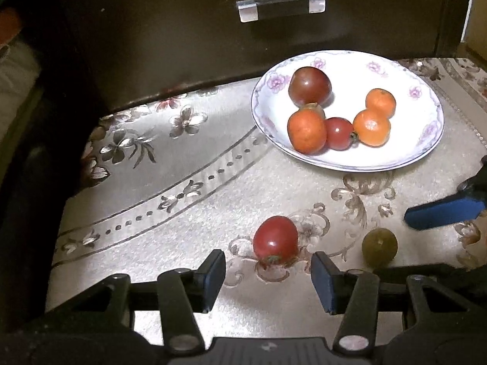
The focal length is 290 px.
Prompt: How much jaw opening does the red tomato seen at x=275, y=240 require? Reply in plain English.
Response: I'd say 29 millimetres.

